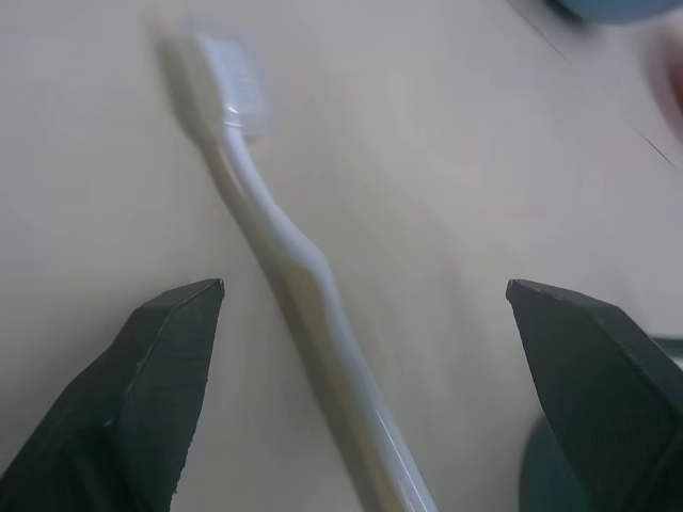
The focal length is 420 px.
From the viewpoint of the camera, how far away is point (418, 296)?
0.467ft

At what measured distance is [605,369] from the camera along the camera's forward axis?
0.066 meters

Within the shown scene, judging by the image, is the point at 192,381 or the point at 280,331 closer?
the point at 192,381

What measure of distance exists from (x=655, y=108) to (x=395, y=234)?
9.72 inches

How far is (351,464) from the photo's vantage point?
0.115m

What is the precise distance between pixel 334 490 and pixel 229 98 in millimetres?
115

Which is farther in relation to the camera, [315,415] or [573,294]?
[315,415]

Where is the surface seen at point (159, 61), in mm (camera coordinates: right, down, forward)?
(-53, -57, 122)

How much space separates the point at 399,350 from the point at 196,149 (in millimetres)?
86

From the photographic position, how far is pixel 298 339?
4.67 inches

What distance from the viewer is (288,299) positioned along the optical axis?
120 mm

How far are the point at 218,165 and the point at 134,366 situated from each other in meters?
0.074

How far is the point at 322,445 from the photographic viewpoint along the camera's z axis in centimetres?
11.3

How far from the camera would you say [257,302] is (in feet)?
0.380

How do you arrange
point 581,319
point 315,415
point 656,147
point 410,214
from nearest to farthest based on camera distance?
point 581,319
point 315,415
point 410,214
point 656,147

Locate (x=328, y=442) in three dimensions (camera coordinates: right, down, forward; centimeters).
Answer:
(-0.4, 5.0, 11.4)

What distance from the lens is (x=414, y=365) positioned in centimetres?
13.3
